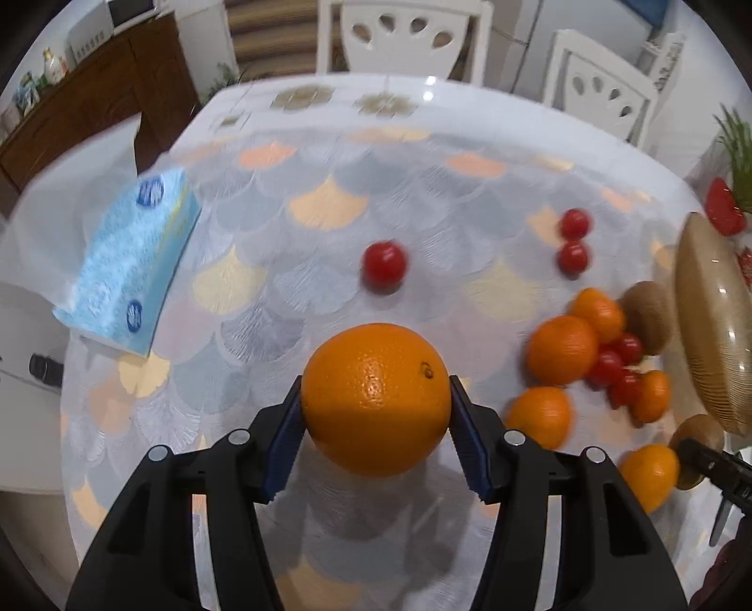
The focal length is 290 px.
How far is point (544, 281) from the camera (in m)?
0.192
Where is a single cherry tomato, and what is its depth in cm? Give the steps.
Location: (384, 265)
Edges: (361, 266), (407, 268)
Size in the image = √((407 − 361)² + (268 − 266)²) = 46 px
Real size ≈ 2.8 cm
Distance from the camera = focal length × real size ÷ size in the image = 290 × 2.8 ÷ 46 = 17.7 cm
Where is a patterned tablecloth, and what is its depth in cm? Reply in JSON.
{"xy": [328, 207], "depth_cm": 20.7}
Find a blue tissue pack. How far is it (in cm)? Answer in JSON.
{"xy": [137, 259], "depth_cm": 13.7}
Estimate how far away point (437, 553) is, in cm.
12.2
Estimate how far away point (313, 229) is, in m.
0.200
